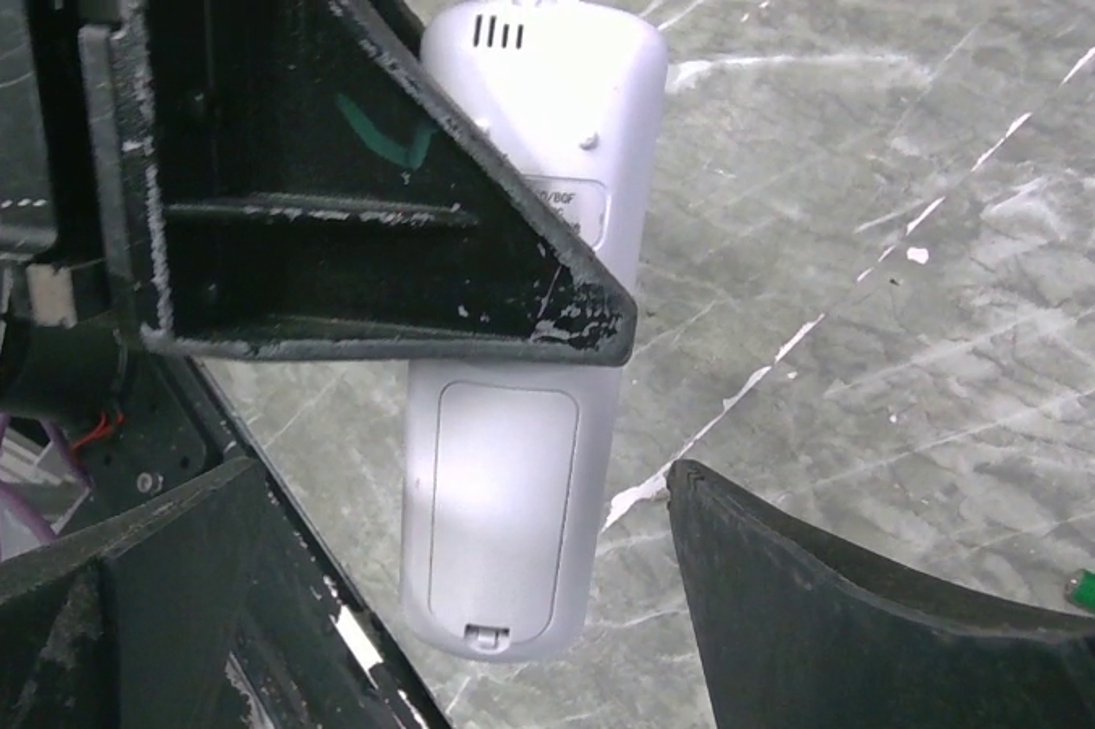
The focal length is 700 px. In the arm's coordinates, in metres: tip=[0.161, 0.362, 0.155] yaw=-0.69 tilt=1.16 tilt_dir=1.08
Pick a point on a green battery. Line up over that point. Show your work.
Green battery: pixel (1094, 594)
Going straight down, the gripper lands at: (462, 472)
Offset right in the image ≈ 0.142 m
Offset up in the image ≈ -0.027 m
Image right, in the arm's axes = (cos(yaw), sin(yaw)) = (cos(-0.69), sin(-0.69)) = (0.771, -0.637)
Image up, in the arm's axes = (-sin(yaw), cos(yaw)) = (0.637, 0.771)
Move = offset right * image right + offset up * image up = 0.142 * (0.771, -0.637) + (-0.027) * (0.637, 0.771) = (0.092, -0.111) m
New position = tip + move = (0.161, 0.362) + (0.092, -0.111) = (0.253, 0.251) m
Length of the move = sqrt(0.092^2 + (-0.111)^2) = 0.144 m
Lined up to begin with (within 0.02 m)? 0.144 >= 0.02, so no
